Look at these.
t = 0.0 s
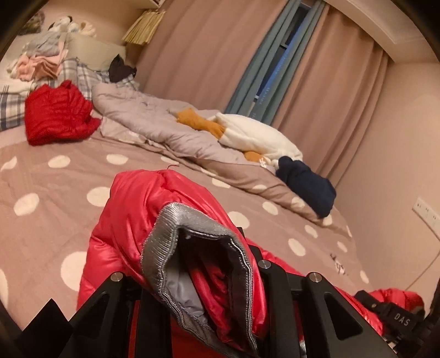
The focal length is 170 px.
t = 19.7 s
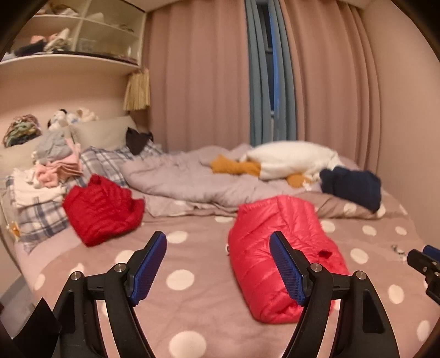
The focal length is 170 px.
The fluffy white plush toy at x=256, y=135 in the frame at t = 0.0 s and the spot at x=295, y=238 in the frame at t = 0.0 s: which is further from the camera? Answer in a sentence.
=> Of the fluffy white plush toy at x=256, y=135 in the frame at t = 0.0 s and the spot at x=295, y=238 in the frame at t = 0.0 s, the camera is farther from the fluffy white plush toy at x=256, y=135 in the frame at t = 0.0 s.
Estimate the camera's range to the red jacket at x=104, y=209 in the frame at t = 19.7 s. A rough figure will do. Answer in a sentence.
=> By my estimate, the red jacket at x=104, y=209 in the frame at t = 19.7 s is 20 inches from the camera.
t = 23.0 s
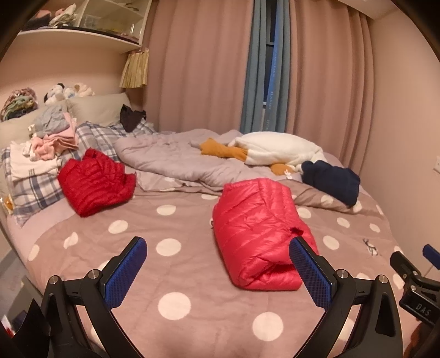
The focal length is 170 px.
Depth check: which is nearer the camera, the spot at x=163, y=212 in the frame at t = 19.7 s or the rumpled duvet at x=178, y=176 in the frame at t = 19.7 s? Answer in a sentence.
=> Between the rumpled duvet at x=178, y=176 in the frame at t = 19.7 s and the spot at x=163, y=212 in the frame at t = 19.7 s, the nearer to the camera turns out to be the spot at x=163, y=212 in the frame at t = 19.7 s.
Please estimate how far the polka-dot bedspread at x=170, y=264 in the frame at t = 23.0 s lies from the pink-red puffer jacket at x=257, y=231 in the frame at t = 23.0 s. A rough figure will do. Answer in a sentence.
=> The distance separating the polka-dot bedspread at x=170, y=264 in the frame at t = 23.0 s and the pink-red puffer jacket at x=257, y=231 in the frame at t = 23.0 s is roughly 9 inches.
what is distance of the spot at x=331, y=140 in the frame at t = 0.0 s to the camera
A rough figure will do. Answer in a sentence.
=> The range from the camera to the spot at x=331, y=140 in the frame at t = 0.0 s is 47 inches.
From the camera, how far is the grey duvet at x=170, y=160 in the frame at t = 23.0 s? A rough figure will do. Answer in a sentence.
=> The grey duvet at x=170, y=160 in the frame at t = 23.0 s lies at roughly 32 inches from the camera.
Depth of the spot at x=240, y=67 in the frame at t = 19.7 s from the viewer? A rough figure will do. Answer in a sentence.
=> Relative to the camera, the spot at x=240, y=67 in the frame at t = 19.7 s sits at a depth of 43 inches.
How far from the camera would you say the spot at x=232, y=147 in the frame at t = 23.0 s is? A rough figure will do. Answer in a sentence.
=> From the lens, the spot at x=232, y=147 in the frame at t = 23.0 s is about 33 inches away.
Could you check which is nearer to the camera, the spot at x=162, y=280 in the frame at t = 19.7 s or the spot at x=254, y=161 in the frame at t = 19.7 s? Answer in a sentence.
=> Out of the spot at x=162, y=280 in the frame at t = 19.7 s and the spot at x=254, y=161 in the frame at t = 19.7 s, closest to the camera is the spot at x=162, y=280 in the frame at t = 19.7 s.
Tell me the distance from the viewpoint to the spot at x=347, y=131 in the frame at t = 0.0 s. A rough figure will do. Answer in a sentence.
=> Looking through the camera, the spot at x=347, y=131 in the frame at t = 0.0 s is about 44 inches away.
